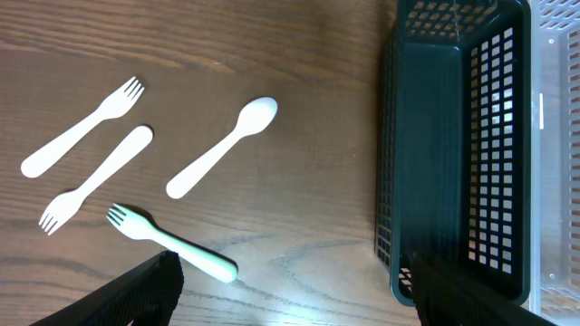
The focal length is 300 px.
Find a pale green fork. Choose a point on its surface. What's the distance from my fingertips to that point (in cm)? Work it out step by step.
Where the fingertips would meet: pixel (289, 267), depth ≈ 9.5 cm
Pale green fork: pixel (172, 244), depth ≈ 32.6 cm
Forward = object depth − fingertip depth = 32.6 − 9.5 = 23.1 cm
Right of the fingertips ≈ -13.2 cm
Down from the fingertips ≈ 5.6 cm
Straight-line distance = √(forward² + right² + down²) = √(23.1² + (-13.2)² + 5.6²) = 27.2 cm
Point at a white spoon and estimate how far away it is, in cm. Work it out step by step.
Pixel: (222, 148)
Edges: (173, 197), (273, 99)
Apparent size = √((273 − 173)² + (197 − 99)²) = 140 px
Actual size ≈ 15.9 cm
Depth = focal length × actual size / apparent size = 300 × 15.9 / 140 = 34.1 cm
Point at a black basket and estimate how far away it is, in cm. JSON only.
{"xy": [453, 155], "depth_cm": 35.0}
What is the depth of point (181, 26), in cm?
34.2
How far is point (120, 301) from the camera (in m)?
0.070
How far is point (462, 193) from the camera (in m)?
0.346
